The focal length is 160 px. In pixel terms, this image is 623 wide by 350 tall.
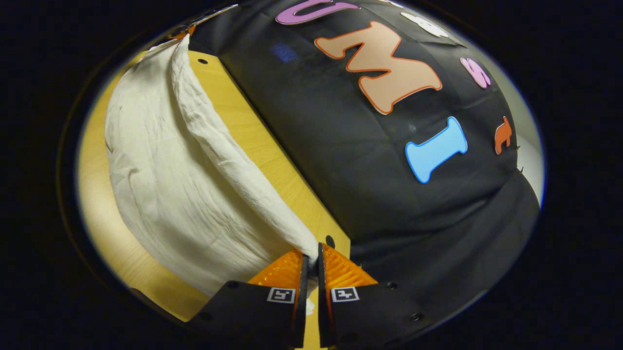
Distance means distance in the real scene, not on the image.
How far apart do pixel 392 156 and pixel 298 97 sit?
1.287 ft

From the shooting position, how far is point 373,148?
473 millimetres

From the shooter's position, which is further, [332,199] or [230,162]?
[332,199]

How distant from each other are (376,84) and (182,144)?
0.505 m

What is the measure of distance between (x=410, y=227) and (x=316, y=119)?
0.628 metres

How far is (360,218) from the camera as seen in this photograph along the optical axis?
59.2cm

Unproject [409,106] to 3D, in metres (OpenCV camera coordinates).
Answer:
(0.299, -0.254, 0.362)

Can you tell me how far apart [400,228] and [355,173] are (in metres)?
0.355

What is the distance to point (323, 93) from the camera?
44.5 centimetres

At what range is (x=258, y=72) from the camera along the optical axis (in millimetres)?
453

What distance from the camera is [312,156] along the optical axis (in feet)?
1.788

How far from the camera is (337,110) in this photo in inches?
18.10

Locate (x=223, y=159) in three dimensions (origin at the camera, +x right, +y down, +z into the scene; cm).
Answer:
(-7.1, -1.7, 10.9)

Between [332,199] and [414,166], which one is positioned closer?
[414,166]

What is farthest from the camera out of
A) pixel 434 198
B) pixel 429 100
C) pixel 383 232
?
pixel 383 232

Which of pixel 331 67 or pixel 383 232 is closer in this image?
pixel 331 67

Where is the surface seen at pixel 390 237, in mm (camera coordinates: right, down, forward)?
(357, 307, 602)

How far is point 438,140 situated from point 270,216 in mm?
541

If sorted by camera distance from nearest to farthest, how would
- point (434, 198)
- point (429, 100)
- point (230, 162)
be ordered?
point (230, 162) < point (429, 100) < point (434, 198)

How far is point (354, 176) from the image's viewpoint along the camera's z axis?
1.717 ft

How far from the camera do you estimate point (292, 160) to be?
0.583m

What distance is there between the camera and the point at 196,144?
0.404 feet

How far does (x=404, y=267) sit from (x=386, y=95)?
0.781 m
